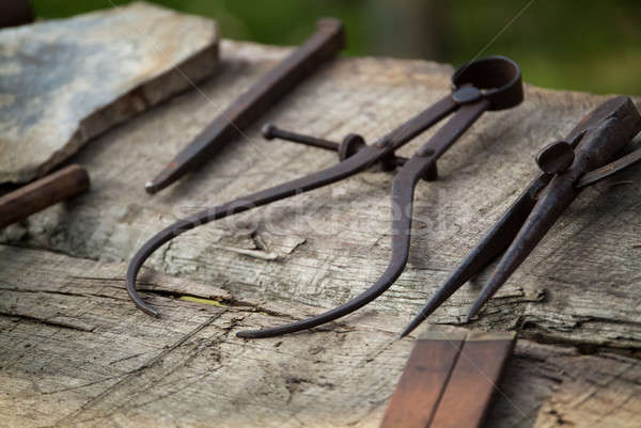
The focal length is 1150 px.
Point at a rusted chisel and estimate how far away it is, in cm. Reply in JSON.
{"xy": [255, 101], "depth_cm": 60.5}
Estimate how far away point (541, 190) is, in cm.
47.5
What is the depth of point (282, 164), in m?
0.56
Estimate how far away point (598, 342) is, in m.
0.43
